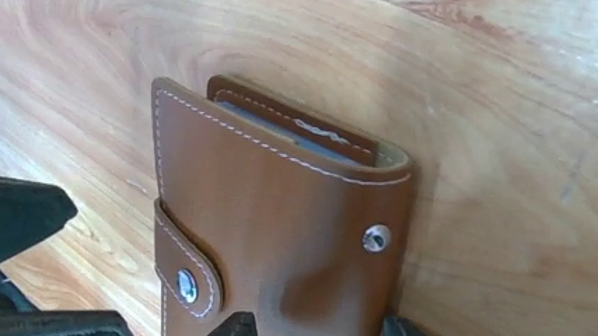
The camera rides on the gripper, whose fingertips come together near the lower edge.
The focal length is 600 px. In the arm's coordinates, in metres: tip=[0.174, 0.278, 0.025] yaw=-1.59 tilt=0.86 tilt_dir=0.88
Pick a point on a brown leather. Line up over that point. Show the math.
Brown leather: pixel (266, 213)
Going straight down, the gripper lands at: (313, 326)
Offset right in the picture ~ -0.012 m
Offset up in the picture ~ 0.028 m
Picture right, in the arm's axes = (cos(yaw), sin(yaw)) = (cos(-1.59), sin(-1.59)) = (-0.019, -1.000)
Picture up, in the arm's axes = (-sin(yaw), cos(yaw)) = (1.000, -0.019)
Move = offset right * picture right + offset up * picture up = -0.012 * (-0.019, -1.000) + 0.028 * (1.000, -0.019) = (0.028, 0.011) m
New position = tip + move = (0.174, 0.278) + (0.028, 0.011) = (0.202, 0.289) m
Length of the move = sqrt(0.028**2 + 0.011**2) = 0.030 m
Lined up already (within 0.02 m)? 0.030 >= 0.02, so no
